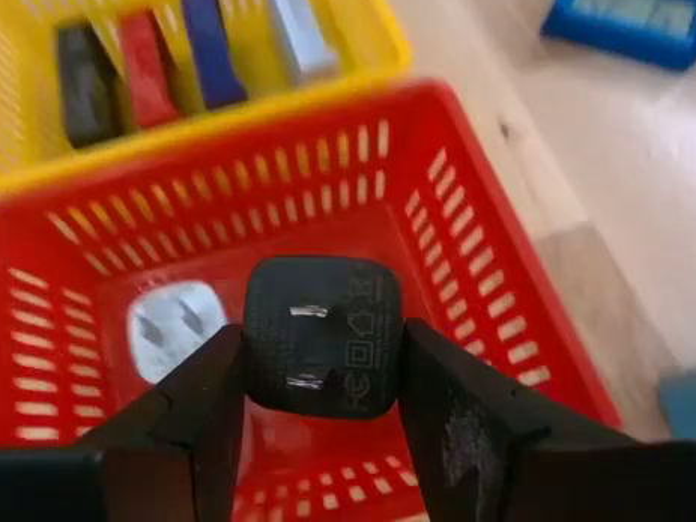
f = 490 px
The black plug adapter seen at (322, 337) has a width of 3.1 centimeters.
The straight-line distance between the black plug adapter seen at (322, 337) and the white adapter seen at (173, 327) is 6.9 centimeters.
